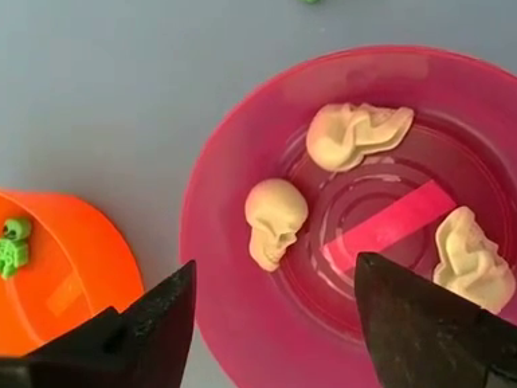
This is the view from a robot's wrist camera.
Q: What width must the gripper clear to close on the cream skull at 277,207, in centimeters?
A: ~2.0 cm
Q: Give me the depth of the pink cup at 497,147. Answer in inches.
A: ~5.2 in
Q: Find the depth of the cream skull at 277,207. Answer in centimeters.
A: ~15.6 cm
